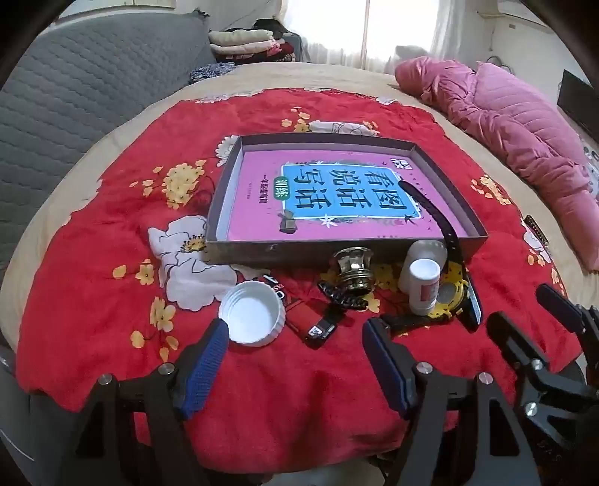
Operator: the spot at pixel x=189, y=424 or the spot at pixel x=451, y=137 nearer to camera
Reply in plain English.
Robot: The spot at pixel x=189, y=424 is the nearer one.
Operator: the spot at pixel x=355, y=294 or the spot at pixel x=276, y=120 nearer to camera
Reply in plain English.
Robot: The spot at pixel x=355, y=294 is the nearer one.
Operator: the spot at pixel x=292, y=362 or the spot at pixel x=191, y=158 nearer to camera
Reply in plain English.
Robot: The spot at pixel x=292, y=362 is the nearer one.
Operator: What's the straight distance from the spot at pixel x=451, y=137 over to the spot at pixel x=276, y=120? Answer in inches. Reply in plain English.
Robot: 21 in or so.
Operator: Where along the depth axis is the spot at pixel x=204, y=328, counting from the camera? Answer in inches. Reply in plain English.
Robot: It's roughly 7 in from the lens.
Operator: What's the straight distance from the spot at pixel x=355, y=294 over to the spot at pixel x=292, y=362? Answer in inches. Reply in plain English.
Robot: My estimate is 3 in.
